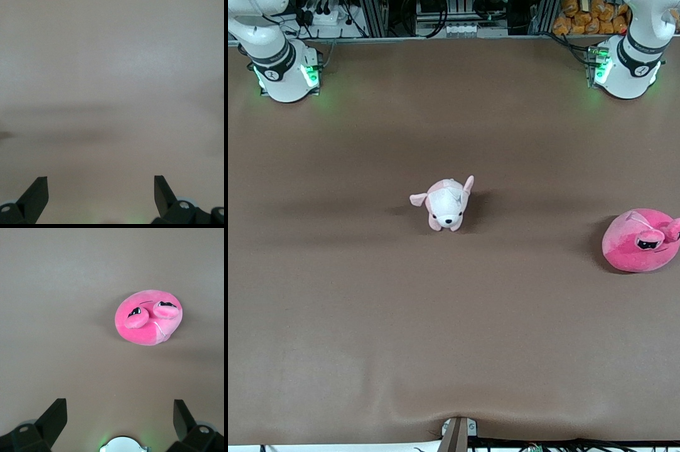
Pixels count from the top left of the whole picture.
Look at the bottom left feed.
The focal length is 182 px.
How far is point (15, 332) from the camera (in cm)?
60.1
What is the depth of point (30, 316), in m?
0.586
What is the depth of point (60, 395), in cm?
64.6
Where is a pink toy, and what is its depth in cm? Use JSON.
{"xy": [149, 317], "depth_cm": 43.1}
